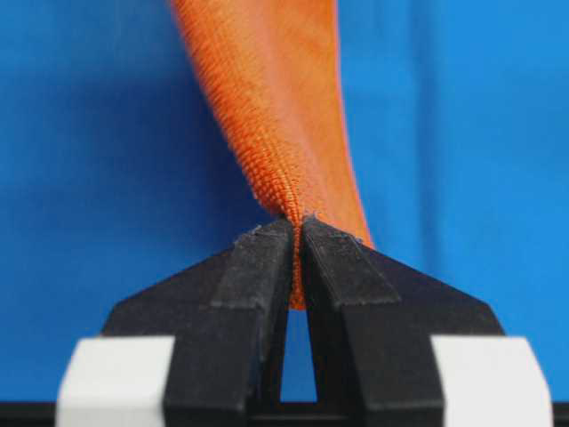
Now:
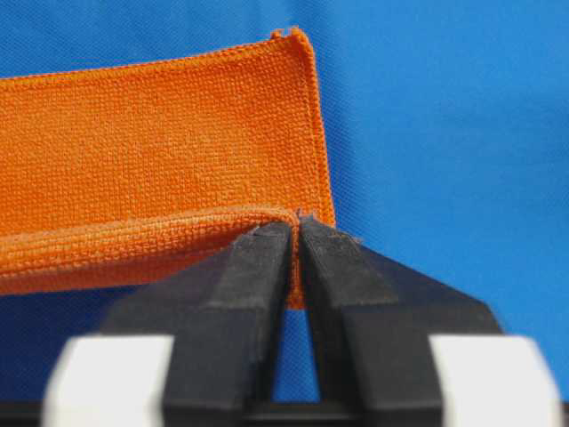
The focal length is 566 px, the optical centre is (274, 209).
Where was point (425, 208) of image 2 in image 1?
[490, 153]
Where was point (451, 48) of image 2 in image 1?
[527, 40]
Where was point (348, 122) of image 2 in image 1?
[446, 84]
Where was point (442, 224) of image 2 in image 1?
[500, 166]
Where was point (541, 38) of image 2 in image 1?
out of view
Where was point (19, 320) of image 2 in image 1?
[210, 187]
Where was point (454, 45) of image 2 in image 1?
[530, 39]
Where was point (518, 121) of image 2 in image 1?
[566, 101]
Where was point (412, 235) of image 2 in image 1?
[478, 170]
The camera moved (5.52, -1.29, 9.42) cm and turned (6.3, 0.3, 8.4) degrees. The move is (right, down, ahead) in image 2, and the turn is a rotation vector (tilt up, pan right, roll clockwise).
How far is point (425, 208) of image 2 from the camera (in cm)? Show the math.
In image 1: (490, 153)
Lens distortion: small
Without the rotation = (490, 153) rotated by (-6.3, -0.3, -8.4) degrees = (479, 185)
Parallax in x = 479 - 425 = 54 px
Pixels from centre = 479 - 274 = 205 px
Depth = (focal length · move right - pixels from centre · move ahead) / parallax = (566 · 5.52 - 205 · 9.42) / 54 = (3124.32 - 1931.1) / 54 = 1193.22 / 54 = 22.1 cm
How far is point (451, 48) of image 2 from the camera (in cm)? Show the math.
In image 1: (527, 40)
Lens distortion: small
Without the rotation = (527, 40) rotated by (-6.3, -0.3, -8.4) degrees = (494, 73)
Parallax in x = 494 - 451 = 43 px
Pixels from centre = 494 - 274 = 220 px
Depth = (focal length · move right - pixels from centre · move ahead) / parallax = (566 · 5.52 - 220 · 9.42) / 43 = (3124.32 - 2072.4) / 43 = 1051.92 / 43 = 24.5 cm
